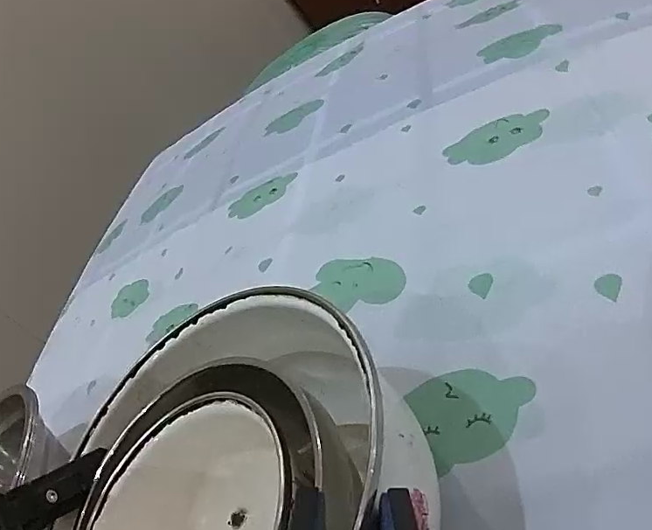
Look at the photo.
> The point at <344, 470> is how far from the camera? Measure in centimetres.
13.9 centimetres
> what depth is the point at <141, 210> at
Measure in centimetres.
64.1 centimetres
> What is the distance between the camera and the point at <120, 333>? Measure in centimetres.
43.3 centimetres
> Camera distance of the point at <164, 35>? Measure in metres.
1.485 metres
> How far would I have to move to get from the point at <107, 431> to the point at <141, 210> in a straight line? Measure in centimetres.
47.0 centimetres
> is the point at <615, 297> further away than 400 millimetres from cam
No
